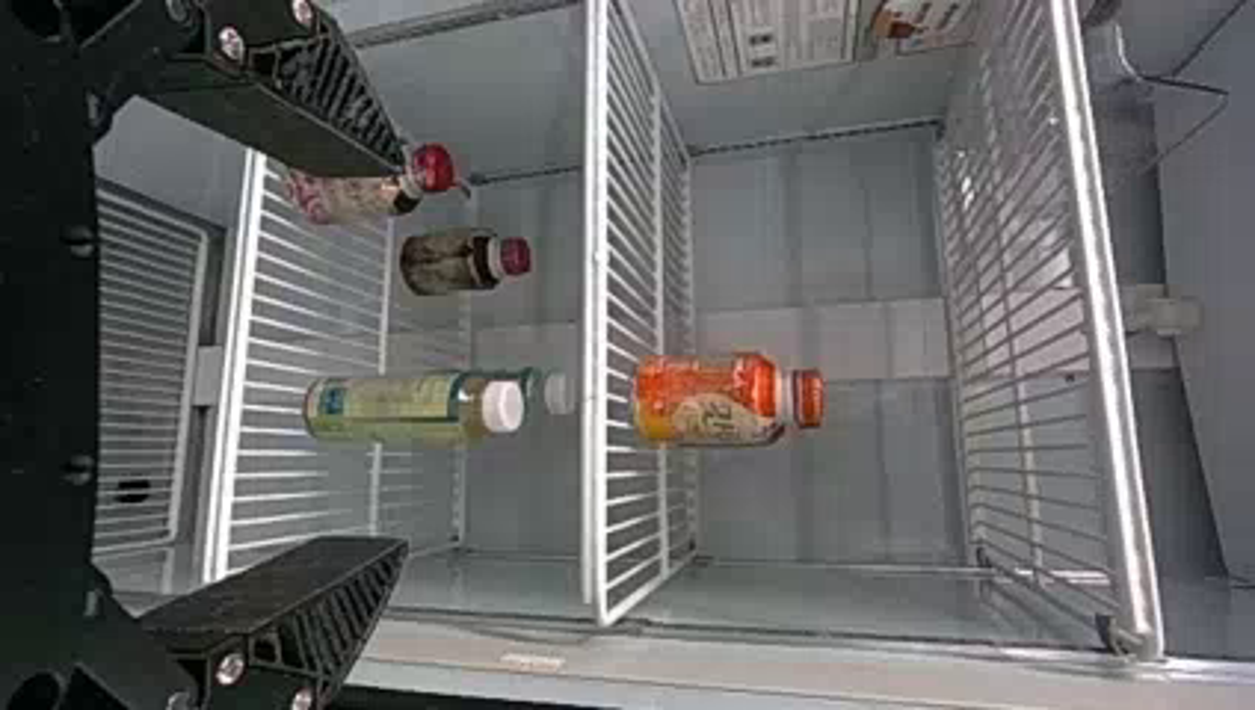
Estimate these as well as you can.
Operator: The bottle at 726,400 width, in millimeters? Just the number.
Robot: 62
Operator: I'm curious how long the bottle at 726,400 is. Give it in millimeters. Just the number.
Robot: 129
